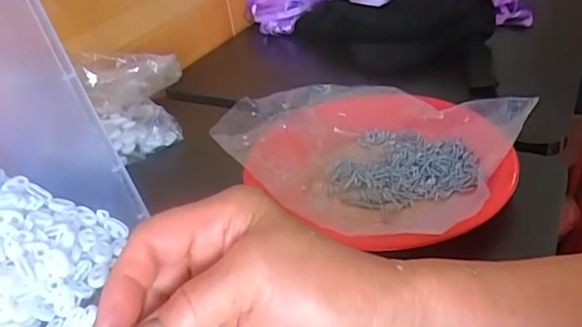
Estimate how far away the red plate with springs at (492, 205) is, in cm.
47.5
